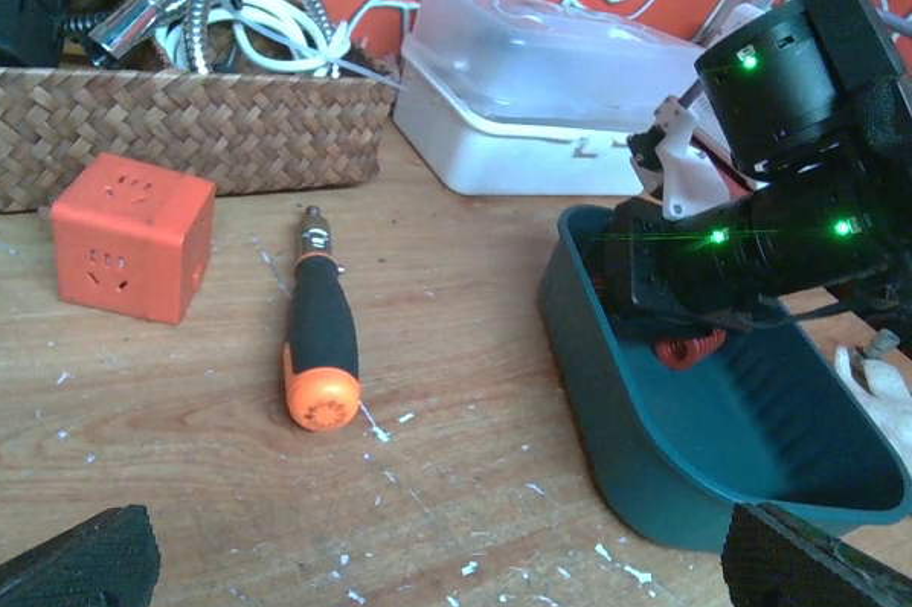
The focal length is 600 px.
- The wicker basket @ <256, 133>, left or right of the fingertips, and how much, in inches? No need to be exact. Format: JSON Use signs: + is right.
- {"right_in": -5}
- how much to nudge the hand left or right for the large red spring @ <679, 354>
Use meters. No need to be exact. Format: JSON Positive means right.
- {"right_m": 0.17}
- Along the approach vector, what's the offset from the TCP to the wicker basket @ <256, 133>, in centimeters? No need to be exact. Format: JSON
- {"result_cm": 32}
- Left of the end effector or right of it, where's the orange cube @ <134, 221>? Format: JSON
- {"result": "left"}
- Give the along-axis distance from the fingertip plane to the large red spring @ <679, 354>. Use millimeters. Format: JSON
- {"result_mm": 295}
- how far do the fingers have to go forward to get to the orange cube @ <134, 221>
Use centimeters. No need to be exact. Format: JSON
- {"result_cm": 19}
